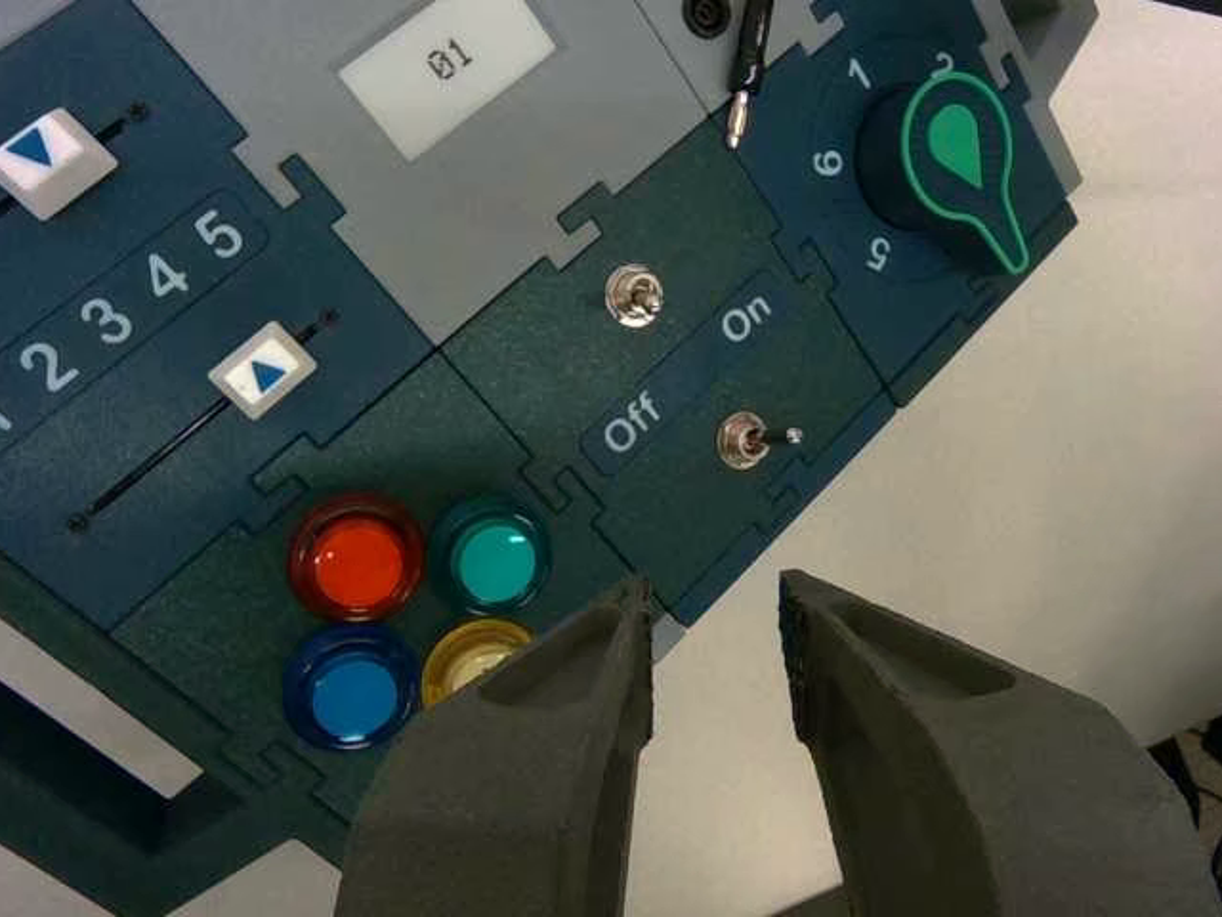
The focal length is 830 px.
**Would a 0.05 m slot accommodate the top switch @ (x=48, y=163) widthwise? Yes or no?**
Yes

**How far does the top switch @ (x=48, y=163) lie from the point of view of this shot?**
16.4 cm.

